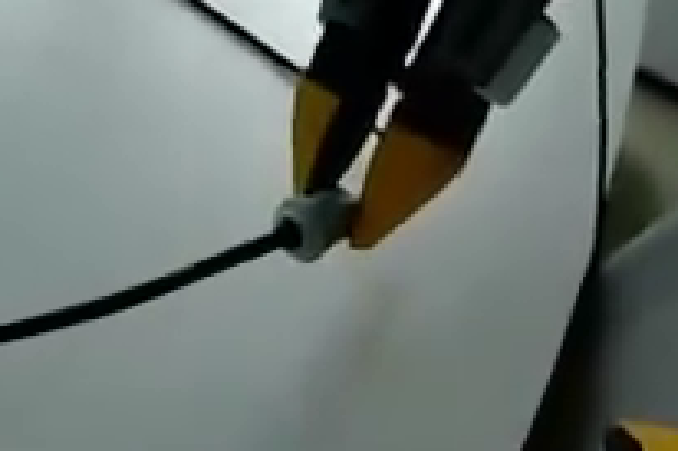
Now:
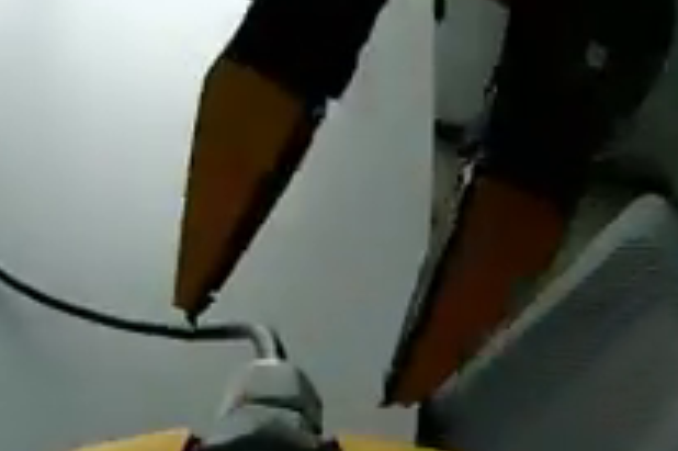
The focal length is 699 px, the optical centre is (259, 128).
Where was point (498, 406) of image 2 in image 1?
[656, 278]
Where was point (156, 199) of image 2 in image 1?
hidden
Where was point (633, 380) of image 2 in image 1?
out of view
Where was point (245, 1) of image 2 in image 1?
out of view
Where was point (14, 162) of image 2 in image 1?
out of view
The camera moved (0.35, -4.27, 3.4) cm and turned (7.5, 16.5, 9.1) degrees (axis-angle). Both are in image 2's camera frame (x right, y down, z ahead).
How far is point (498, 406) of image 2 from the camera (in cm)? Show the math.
Same point in image 1: (656, 278)
Lens distortion: too large to triangulate
Depth by eye ≈ 30.7 cm
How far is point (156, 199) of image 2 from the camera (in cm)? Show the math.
Same point in image 1: hidden, so can't triangulate
Depth by eye ≈ 48.7 cm
